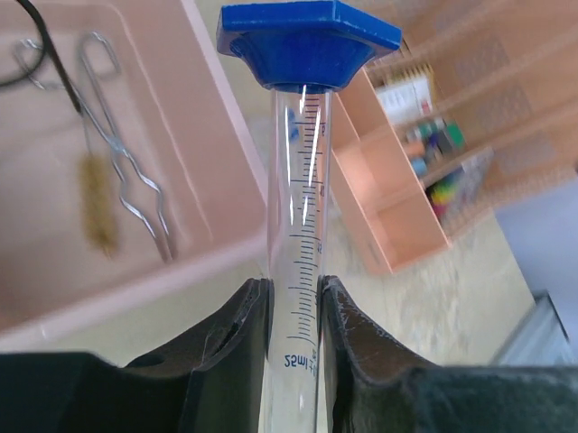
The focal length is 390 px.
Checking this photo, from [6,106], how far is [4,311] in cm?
17.4

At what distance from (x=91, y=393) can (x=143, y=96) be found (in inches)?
15.71

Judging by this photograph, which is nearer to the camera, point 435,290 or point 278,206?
point 278,206

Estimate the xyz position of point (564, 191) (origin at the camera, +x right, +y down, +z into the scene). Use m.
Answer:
(0.449, -0.041, 0.599)

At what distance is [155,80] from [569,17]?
0.520m

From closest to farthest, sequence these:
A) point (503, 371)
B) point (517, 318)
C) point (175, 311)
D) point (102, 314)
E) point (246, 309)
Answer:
point (503, 371) → point (246, 309) → point (102, 314) → point (175, 311) → point (517, 318)

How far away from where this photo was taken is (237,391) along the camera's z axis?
0.086 m

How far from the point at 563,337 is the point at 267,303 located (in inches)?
30.83

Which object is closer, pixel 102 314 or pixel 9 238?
pixel 102 314

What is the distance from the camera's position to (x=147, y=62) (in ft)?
1.205

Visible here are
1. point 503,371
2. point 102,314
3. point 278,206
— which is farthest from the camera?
point 102,314

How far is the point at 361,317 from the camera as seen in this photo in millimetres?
98

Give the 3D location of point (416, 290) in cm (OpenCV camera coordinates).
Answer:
(18.3, 10.5, 54.0)

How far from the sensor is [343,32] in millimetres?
101

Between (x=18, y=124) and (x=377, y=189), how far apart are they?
0.392m

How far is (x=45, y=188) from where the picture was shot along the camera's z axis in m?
0.347

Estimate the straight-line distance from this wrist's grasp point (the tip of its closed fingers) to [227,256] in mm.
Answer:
120

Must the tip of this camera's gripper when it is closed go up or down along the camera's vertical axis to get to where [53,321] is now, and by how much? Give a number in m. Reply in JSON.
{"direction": "down", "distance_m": 0.028}

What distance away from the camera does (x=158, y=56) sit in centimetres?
34.9

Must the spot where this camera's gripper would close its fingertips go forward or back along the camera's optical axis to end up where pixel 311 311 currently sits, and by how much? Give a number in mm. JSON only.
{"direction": "back", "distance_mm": 21}

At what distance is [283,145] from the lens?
12.5 cm

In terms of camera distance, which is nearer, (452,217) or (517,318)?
(452,217)

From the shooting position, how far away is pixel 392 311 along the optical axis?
507 mm

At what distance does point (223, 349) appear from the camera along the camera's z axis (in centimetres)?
8.0

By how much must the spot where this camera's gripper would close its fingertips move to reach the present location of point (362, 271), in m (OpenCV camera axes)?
(0.094, 0.046, 0.352)

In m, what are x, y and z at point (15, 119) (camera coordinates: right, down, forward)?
(-0.235, -0.084, 0.350)
